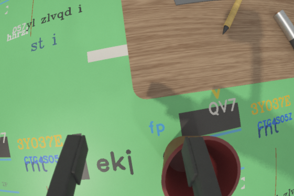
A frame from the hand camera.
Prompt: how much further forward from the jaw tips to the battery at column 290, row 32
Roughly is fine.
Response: Estimated 14 centimetres.

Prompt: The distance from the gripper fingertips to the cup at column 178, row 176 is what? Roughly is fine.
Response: I estimate 10 centimetres.

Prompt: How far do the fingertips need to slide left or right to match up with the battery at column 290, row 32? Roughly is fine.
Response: My estimate is 23 centimetres right.

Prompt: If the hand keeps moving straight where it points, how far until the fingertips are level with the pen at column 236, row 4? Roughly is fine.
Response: Roughly 17 centimetres.

